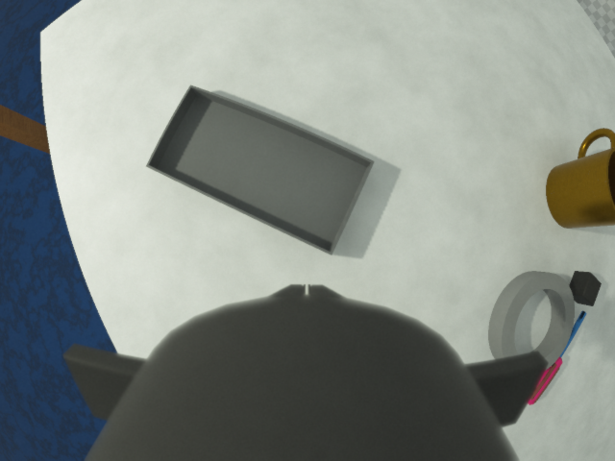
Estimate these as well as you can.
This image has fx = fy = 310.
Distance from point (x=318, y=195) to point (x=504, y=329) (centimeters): 21.2
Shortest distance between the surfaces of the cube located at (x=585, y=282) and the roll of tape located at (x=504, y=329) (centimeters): 1.1
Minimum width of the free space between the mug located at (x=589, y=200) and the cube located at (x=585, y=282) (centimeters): 4.9
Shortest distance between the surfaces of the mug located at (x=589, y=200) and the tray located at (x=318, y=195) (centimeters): 20.5
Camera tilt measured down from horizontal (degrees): 88
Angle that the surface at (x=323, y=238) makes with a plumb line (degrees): 90
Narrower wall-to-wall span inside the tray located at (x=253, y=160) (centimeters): 7.9
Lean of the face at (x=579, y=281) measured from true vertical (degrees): 0
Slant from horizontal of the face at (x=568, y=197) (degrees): 90
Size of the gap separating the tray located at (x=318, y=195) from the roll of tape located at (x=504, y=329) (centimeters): 17.1
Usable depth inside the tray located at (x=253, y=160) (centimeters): 1.7
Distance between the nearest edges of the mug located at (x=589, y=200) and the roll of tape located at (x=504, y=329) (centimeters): 5.8
